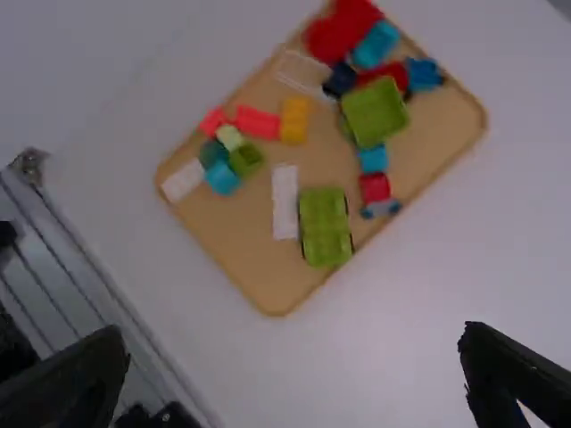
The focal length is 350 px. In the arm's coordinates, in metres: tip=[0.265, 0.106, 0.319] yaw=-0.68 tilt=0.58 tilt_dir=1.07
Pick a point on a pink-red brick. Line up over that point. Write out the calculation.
Pink-red brick: at (257, 122)
Spot straight below the gripper: (327, 274)
Offset right in the picture ≈ -0.086 m
Offset up in the picture ≈ 0.198 m
Picture right, in the arm's axes = (cos(yaw), sin(yaw)) = (cos(-0.68), sin(-0.68)) = (0.778, -0.629)
Picture up, in the arm's axes = (-sin(yaw), cos(yaw)) = (0.629, 0.778)
Move = offset right * picture right + offset up * picture up = -0.086 * (0.778, -0.629) + 0.198 * (0.629, 0.778) = (0.058, 0.208) m
New position = tip + move = (0.265, 0.106) + (0.058, 0.208) = (0.323, 0.314) m
Length of the move = sqrt(0.058^2 + 0.208^2) = 0.216 m
Lined up to begin with (within 0.02 m)? 0.216 >= 0.02, so no
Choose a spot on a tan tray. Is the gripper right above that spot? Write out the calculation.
Tan tray: at (268, 300)
Spot straight below the gripper: (327, 274)
Offset right in the picture ≈ -0.077 m
Offset up in the picture ≈ -0.033 m
Picture right, in the arm's axes = (cos(yaw), sin(yaw)) = (cos(-0.68), sin(-0.68)) = (0.778, -0.629)
Picture up, in the arm's axes = (-sin(yaw), cos(yaw)) = (0.629, 0.778)
Move = offset right * picture right + offset up * picture up = -0.077 * (0.778, -0.629) + (-0.033) * (0.629, 0.778) = (-0.081, 0.023) m
New position = tip + move = (0.265, 0.106) + (-0.081, 0.023) = (0.184, 0.129) m
Length of the move = sqrt((-0.081)^2 + 0.023^2) = 0.084 m
Lined up (within 0.02 m)? 0.084 >= 0.02, so no
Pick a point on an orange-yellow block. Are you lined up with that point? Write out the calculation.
Orange-yellow block: at (294, 120)
Spot straight below the gripper: (327, 274)
Offset right in the picture ≈ -0.037 m
Offset up in the picture ≈ 0.194 m
Picture right, in the arm's axes = (cos(yaw), sin(yaw)) = (cos(-0.68), sin(-0.68)) = (0.778, -0.629)
Picture up, in the arm's axes = (-sin(yaw), cos(yaw)) = (0.629, 0.778)
Move = offset right * picture right + offset up * picture up = -0.037 * (0.778, -0.629) + 0.194 * (0.629, 0.778) = (0.093, 0.174) m
New position = tip + move = (0.265, 0.106) + (0.093, 0.174) = (0.358, 0.280) m
Length of the move = sqrt(0.093^2 + 0.174^2) = 0.197 m
Lined up (within 0.02 m)? 0.197 >= 0.02, so no
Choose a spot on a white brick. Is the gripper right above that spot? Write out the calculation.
White brick: at (285, 202)
Spot straight below the gripper: (327, 274)
Offset right in the picture ≈ -0.051 m
Offset up in the picture ≈ 0.092 m
Picture right, in the arm's axes = (cos(yaw), sin(yaw)) = (cos(-0.68), sin(-0.68)) = (0.778, -0.629)
Picture up, in the arm's axes = (-sin(yaw), cos(yaw)) = (0.629, 0.778)
Move = offset right * picture right + offset up * picture up = -0.051 * (0.778, -0.629) + 0.092 * (0.629, 0.778) = (0.018, 0.104) m
New position = tip + move = (0.265, 0.106) + (0.018, 0.104) = (0.283, 0.210) m
Length of the move = sqrt(0.018^2 + 0.104^2) = 0.106 m
Lined up (within 0.02 m)? 0.106 >= 0.02, so no
